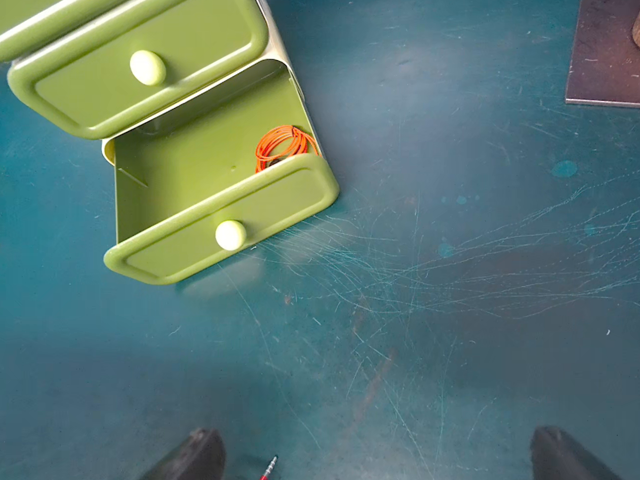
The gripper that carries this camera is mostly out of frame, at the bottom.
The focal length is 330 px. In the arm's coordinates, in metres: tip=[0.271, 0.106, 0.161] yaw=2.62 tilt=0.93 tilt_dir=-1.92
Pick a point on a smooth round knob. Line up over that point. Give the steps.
Smooth round knob: pixel (229, 234)
Going straight down, the gripper lands at: (419, 446)
Offset right in the image ~ -0.147 m
Offset up in the image ~ 0.149 m
Image right, in the arm's axes = (cos(yaw), sin(yaw)) = (cos(2.62), sin(2.62)) = (-0.867, 0.498)
Image up, in the arm's axes = (-sin(yaw), cos(yaw)) = (-0.498, -0.867)
Move = offset right * image right + offset up * image up = -0.147 * (-0.867, 0.498) + 0.149 * (-0.498, -0.867) = (0.053, -0.202) m
Target = tip + move = (0.271, 0.106) + (0.053, -0.202) = (0.324, -0.096) m
Distance to move = sqrt(0.053**2 + (-0.202)**2) = 0.209 m
Lined up already (within 0.02 m)? 0.209 >= 0.02, so no
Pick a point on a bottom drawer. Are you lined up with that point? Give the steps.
Bottom drawer: pixel (189, 184)
Going straight down, the gripper lands at: (419, 446)
Offset right in the image ~ -0.235 m
Offset up in the image ~ 0.236 m
Image right, in the arm's axes = (cos(yaw), sin(yaw)) = (cos(2.62), sin(2.62)) = (-0.867, 0.498)
Image up, in the arm's axes = (-sin(yaw), cos(yaw)) = (-0.498, -0.867)
Move = offset right * image right + offset up * image up = -0.235 * (-0.867, 0.498) + 0.236 * (-0.498, -0.867) = (0.086, -0.322) m
Target = tip + move = (0.271, 0.106) + (0.086, -0.322) = (0.357, -0.216) m
Distance to move = sqrt(0.086**2 + (-0.322)**2) = 0.333 m
Lined up (within 0.02 m)? 0.333 >= 0.02, so no
